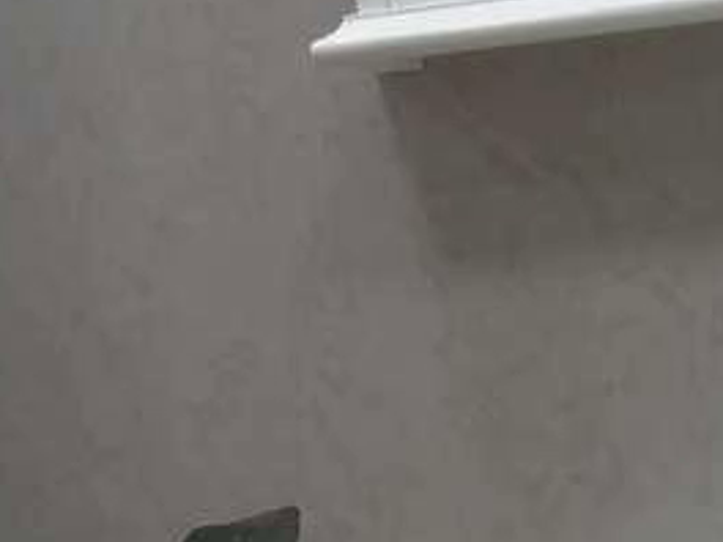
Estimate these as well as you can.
Checking: how far is the point at (707, 515) from the point at (64, 86) in metres? Number only. -> 0.498
How far is the point at (592, 190) from me, looking through this camera in metres? Number only. -> 0.645
Quick one: depth of the point at (64, 86) in metres? Number only. -> 0.732
Is the point at (480, 294) out past 0.9 meters from the camera? Write 1 for yes and 0 for no. -> 0
Does the point at (445, 387) sit beyond the 0.3 meters mark from the camera? Write 1 for yes and 0 for no. -> 1
